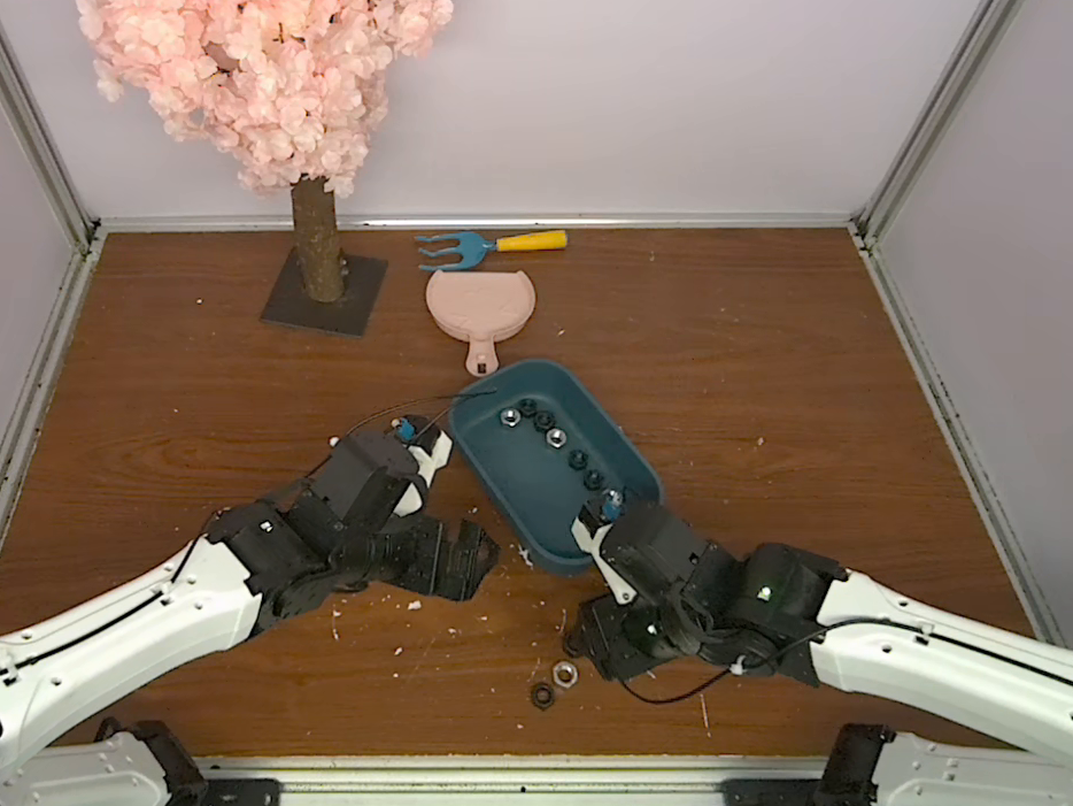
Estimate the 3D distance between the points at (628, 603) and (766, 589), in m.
0.166
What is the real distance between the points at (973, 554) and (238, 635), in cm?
81.8
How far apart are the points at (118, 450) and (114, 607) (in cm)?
52.9
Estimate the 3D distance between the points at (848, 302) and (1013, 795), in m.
0.713
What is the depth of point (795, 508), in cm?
95.7
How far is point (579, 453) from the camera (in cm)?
98.0
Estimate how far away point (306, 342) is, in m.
1.109
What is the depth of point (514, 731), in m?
0.803
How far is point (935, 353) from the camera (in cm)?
113.5
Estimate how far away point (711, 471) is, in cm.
98.2
